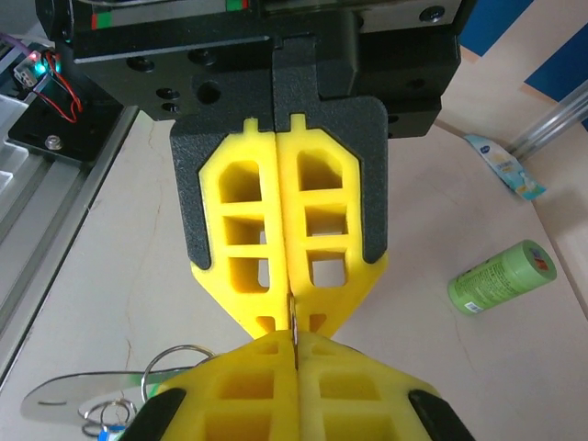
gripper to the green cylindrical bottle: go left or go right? right
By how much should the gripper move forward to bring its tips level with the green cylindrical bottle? 0.242 m
